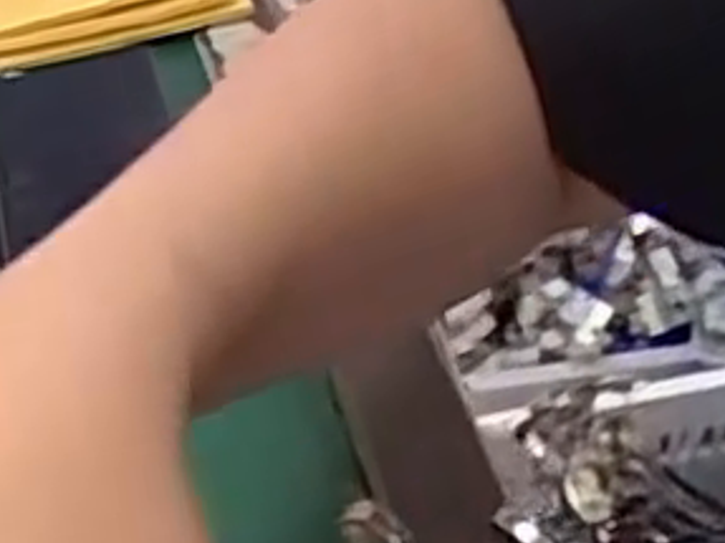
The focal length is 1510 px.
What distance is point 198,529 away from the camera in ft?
0.86

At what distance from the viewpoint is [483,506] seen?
43.5 centimetres

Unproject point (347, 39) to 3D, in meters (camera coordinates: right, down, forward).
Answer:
(-0.004, -0.061, 0.397)

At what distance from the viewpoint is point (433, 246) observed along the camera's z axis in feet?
1.29

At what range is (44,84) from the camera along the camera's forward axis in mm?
658

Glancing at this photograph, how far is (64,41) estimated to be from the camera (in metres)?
0.67

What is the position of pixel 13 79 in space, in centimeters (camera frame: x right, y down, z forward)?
(-15.3, -8.5, 65.1)

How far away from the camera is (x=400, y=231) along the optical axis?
0.38 meters

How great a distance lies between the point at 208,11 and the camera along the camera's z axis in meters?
0.68

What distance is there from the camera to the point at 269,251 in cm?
32.1

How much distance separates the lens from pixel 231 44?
671 millimetres
